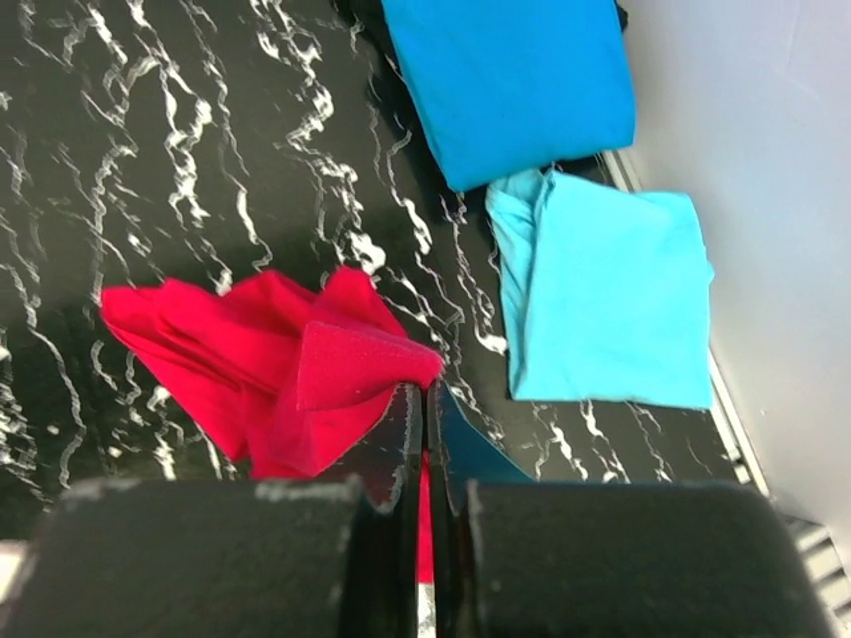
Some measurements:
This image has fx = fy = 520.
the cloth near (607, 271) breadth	19.2 cm
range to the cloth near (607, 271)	46.9 cm
